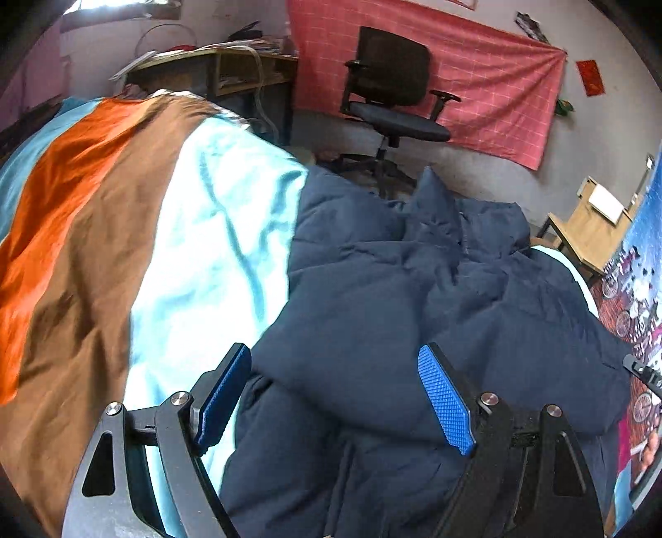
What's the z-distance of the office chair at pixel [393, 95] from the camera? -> 113.6cm, roughly.
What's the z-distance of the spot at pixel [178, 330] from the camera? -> 18.9cm, roughly.
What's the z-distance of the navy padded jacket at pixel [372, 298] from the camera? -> 17.1cm, roughly.
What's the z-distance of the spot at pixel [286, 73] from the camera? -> 100.2cm, roughly.
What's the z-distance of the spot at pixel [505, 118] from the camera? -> 118.3cm, roughly.
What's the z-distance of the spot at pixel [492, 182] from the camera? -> 156.3cm, roughly.
